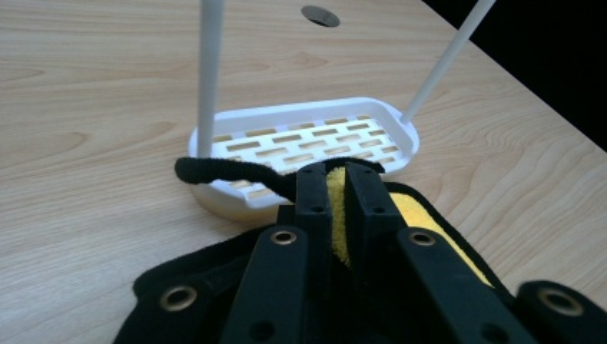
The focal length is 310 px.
From the surface at (496, 263), how far is the surface at (165, 217), in mm?
218 mm
quick check: the surface at (205, 66) or the surface at (236, 29) closer to cam?
the surface at (205, 66)
please estimate depth for the surface at (425, 122)
Use mm.
298 mm
